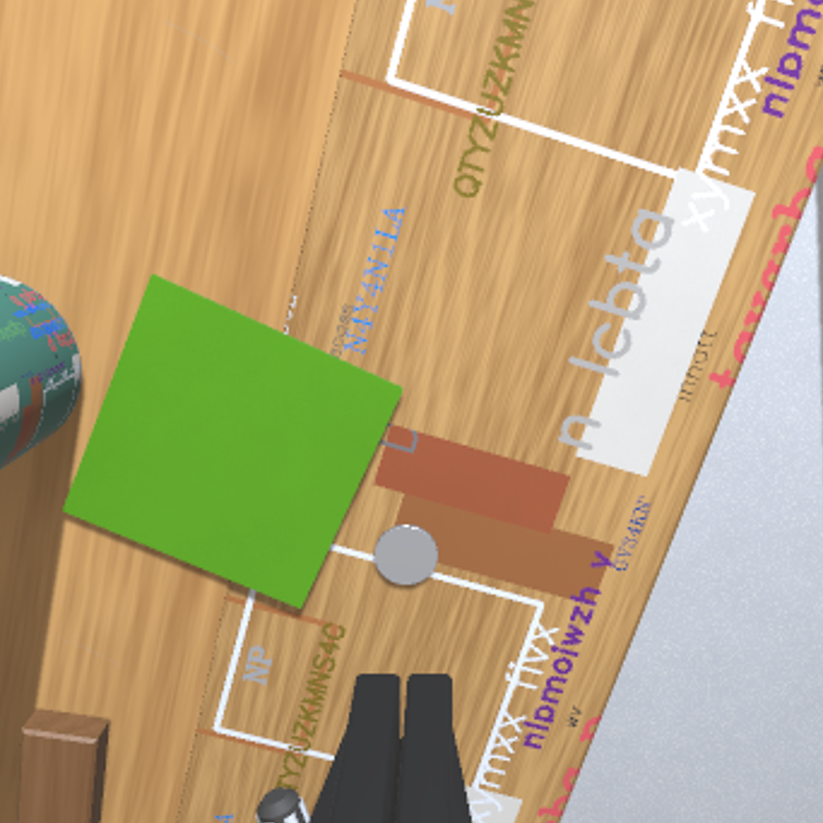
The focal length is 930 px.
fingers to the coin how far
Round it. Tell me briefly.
roughly 18 cm
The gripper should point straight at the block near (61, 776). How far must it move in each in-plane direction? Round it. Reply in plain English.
12 cm to the left and 12 cm down, then it's aligned.
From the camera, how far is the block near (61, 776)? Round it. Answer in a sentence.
The block near (61, 776) sits about 30 cm away.
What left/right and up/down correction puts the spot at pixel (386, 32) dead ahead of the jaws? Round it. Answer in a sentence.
That's 1 cm to the left and 10 cm up.
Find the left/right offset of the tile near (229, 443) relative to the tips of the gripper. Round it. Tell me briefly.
Estimate: 6 cm to the left.
